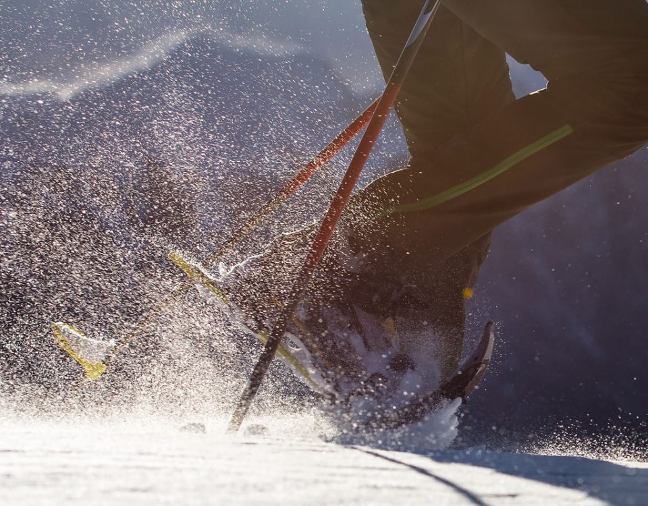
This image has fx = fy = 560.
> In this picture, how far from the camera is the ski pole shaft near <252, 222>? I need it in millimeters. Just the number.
1047
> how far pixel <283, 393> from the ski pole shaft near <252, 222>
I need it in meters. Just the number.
0.340
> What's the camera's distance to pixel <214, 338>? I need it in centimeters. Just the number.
116.9
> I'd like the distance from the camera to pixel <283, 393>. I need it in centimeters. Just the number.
109.5
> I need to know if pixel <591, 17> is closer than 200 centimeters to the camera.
yes
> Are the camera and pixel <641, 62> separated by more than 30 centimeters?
yes
